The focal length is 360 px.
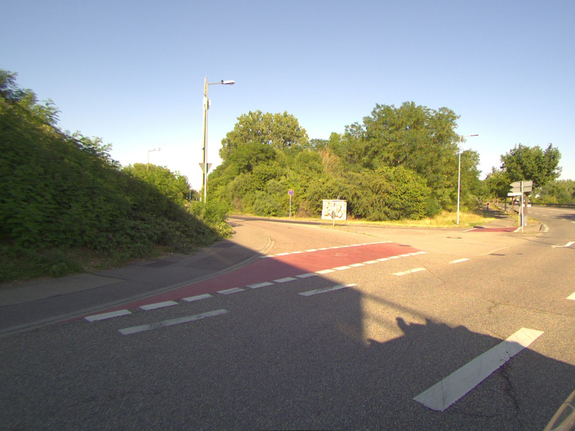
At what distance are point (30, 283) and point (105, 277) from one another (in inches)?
47.6

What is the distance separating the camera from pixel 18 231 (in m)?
7.43

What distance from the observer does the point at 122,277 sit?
7422 millimetres

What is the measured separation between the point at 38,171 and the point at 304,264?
6.72 m

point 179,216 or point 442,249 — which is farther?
point 179,216

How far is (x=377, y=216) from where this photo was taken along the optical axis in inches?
1404

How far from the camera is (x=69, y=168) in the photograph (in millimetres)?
9392

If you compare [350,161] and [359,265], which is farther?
[350,161]

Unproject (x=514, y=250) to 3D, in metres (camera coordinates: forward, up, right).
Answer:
(13.19, -1.28, 8.62)

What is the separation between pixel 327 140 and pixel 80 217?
2853 inches

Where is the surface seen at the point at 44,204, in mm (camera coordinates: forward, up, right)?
(7578, 229, -5016)

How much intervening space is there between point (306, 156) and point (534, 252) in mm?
34872

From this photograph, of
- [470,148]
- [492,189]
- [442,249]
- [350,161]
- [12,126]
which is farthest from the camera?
[492,189]

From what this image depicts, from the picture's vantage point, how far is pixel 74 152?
10.5 m

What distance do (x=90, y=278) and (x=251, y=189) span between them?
38970 millimetres

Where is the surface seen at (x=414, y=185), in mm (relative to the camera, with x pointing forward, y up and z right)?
(36155, 2972, 13047)

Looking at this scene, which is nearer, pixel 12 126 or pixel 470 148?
pixel 12 126

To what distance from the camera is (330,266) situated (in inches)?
362

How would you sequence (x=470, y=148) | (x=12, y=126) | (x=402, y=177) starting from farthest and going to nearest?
1. (x=470, y=148)
2. (x=402, y=177)
3. (x=12, y=126)

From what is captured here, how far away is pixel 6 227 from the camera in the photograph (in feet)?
24.5

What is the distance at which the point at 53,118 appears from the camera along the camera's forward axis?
14.0 m

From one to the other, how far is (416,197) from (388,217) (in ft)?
11.3

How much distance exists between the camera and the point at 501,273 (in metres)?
8.45
